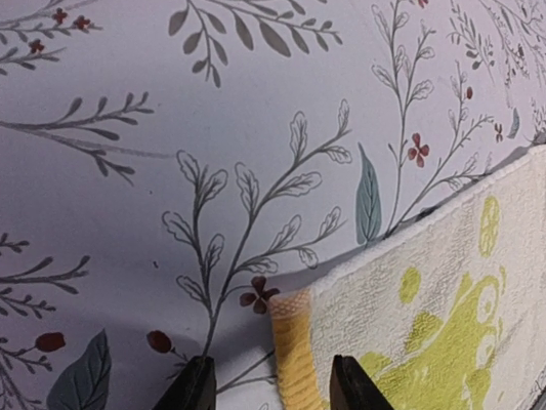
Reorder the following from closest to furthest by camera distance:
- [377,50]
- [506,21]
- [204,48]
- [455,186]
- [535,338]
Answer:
[204,48], [377,50], [455,186], [506,21], [535,338]

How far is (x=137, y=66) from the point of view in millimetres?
82

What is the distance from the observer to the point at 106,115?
0.080m

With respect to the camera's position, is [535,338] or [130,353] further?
[535,338]

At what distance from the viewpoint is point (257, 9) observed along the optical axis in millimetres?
97

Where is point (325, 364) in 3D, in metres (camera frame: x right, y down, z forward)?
(0.019, 0.057, 0.116)

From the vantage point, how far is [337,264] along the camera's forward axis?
118 mm

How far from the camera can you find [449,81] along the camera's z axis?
0.145m

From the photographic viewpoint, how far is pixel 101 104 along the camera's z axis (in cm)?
7.9

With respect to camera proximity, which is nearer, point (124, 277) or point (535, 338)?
point (124, 277)

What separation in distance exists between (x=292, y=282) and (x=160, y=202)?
1.91 inches

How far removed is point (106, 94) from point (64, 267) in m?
0.045

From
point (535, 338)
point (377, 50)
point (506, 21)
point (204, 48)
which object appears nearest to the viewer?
point (204, 48)

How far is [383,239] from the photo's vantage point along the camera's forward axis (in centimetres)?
12.8

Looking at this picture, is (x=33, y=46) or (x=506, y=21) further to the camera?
(x=506, y=21)

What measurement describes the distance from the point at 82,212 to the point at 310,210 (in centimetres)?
6.8

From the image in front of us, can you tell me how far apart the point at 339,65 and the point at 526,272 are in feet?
0.685

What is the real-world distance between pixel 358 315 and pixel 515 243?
146mm

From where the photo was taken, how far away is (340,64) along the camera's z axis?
4.46 inches

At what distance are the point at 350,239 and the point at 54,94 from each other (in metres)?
0.102

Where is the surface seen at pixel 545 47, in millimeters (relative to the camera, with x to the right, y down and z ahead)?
(249, -141, 228)

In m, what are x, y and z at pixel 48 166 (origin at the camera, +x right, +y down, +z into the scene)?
(-0.055, -0.009, 0.074)

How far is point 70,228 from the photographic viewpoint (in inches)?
3.05
